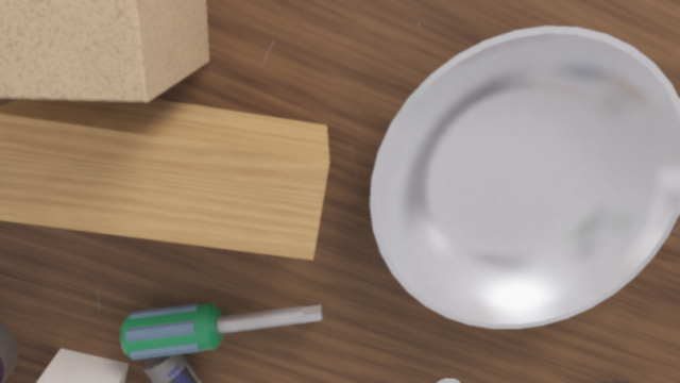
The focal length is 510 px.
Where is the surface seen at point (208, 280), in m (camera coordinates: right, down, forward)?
(-0.074, 0.050, 0.289)

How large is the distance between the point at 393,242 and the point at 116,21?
0.162 metres

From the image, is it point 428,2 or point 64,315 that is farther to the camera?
point 64,315

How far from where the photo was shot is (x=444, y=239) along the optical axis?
0.912 feet

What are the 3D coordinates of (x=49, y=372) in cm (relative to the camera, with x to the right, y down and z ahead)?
(-16.1, 10.0, 28.3)

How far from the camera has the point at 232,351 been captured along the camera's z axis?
0.307 meters

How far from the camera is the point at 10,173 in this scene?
200mm

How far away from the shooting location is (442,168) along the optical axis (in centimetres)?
26.6

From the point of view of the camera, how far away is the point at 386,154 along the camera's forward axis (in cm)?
23.5

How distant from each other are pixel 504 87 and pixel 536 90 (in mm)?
17

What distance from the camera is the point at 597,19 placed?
246 mm

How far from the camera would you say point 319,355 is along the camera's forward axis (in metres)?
0.311

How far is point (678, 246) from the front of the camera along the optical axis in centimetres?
29.4

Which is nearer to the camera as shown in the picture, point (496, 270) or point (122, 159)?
point (122, 159)

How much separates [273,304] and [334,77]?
13.5 cm

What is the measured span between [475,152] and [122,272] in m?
0.203
